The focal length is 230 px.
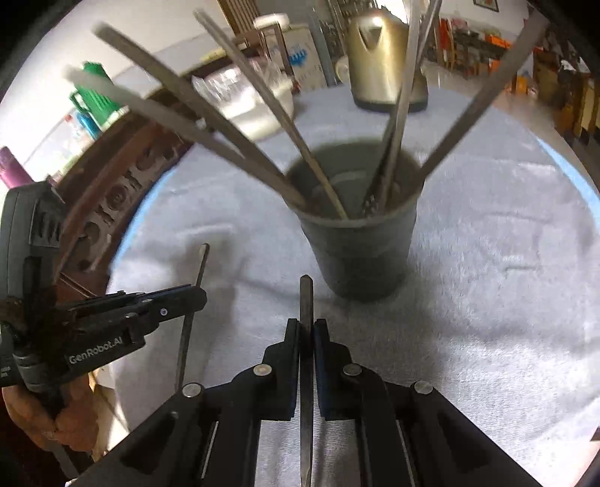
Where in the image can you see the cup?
[356,232]

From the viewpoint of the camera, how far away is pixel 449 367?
12.5 centimetres

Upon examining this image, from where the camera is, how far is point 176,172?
416 mm

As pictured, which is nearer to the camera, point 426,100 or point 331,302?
point 331,302

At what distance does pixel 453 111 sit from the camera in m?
0.292

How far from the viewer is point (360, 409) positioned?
0.200 feet

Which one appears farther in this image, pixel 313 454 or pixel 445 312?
pixel 445 312

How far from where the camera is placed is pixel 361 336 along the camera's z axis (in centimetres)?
15.7

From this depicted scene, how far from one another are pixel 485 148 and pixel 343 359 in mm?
347

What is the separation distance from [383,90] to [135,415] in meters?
0.588

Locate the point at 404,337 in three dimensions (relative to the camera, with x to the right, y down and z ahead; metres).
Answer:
(0.072, 0.052, 0.147)

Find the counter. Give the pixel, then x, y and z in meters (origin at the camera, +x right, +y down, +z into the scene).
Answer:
(488,300), at (0.146, 0.029, 0.138)

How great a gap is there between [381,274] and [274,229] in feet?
0.449

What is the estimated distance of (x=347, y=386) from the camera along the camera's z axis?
0.241 ft

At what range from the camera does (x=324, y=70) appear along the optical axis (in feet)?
6.099

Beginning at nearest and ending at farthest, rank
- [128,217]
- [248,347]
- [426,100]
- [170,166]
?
[248,347] < [426,100] < [128,217] < [170,166]

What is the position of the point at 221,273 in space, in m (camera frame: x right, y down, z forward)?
(-0.083, 0.010, 0.226)

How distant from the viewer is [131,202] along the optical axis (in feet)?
1.334

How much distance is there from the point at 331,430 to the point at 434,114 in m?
0.465
